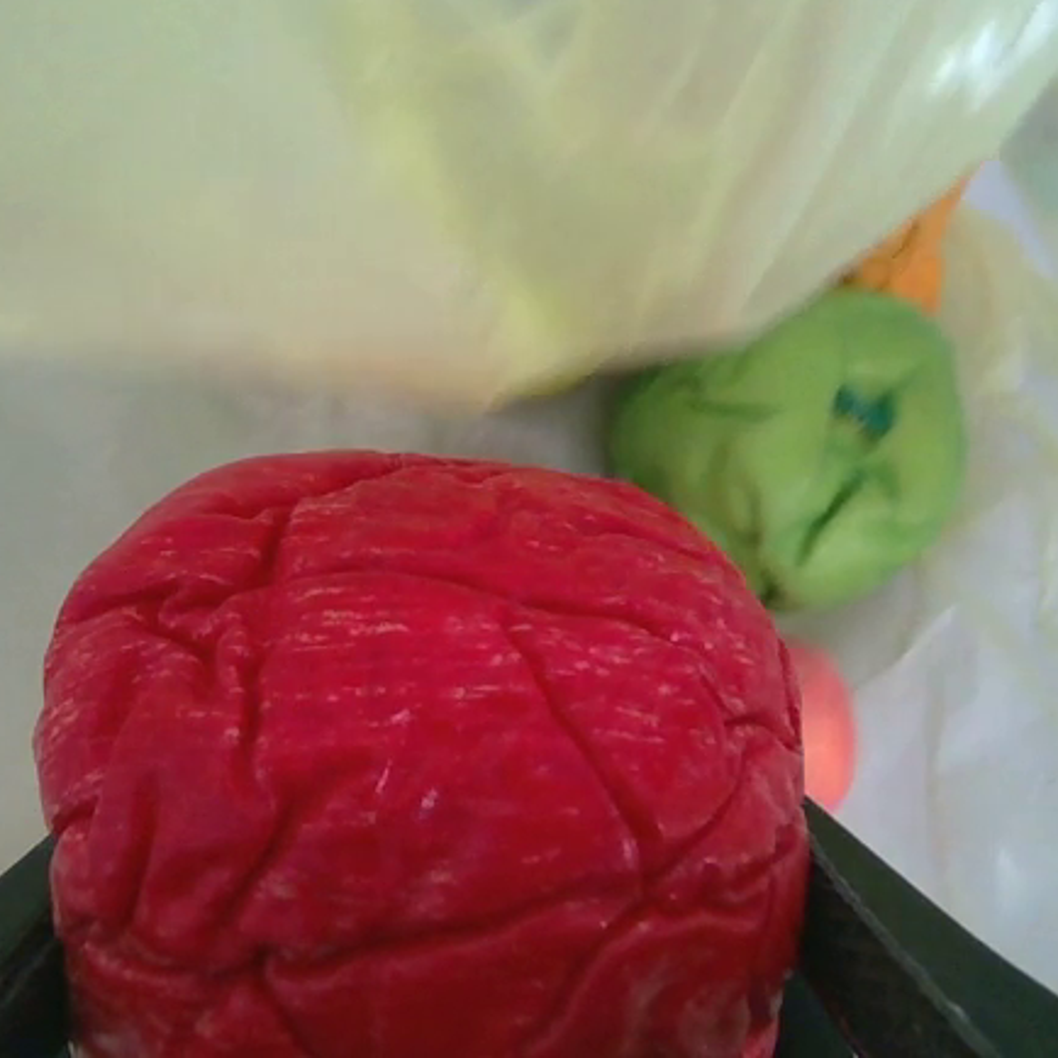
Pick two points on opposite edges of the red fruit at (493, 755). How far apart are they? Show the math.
True size ≈ 6.0 cm
Endpoints: (35, 755), (800, 755)
Size in the image = 800 - 35 = 765 px
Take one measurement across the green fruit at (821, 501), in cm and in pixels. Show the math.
True size ≈ 5.4 cm
Endpoints: (751, 344), (863, 593)
Size in the image = √((863 - 751)² + (593 - 344)²) = 273 px
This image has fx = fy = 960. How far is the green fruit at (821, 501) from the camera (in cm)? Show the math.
Depth = focal length · true size / size in the image = 960 · 5.4 / 273 = 19.0 cm
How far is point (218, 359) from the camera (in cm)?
20.0
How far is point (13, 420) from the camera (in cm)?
18.4
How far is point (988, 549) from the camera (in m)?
0.269
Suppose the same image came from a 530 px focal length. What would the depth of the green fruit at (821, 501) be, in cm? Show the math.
Depth = focal length · true size / size in the image = 530 · 5.4 / 273 = 10.5 cm
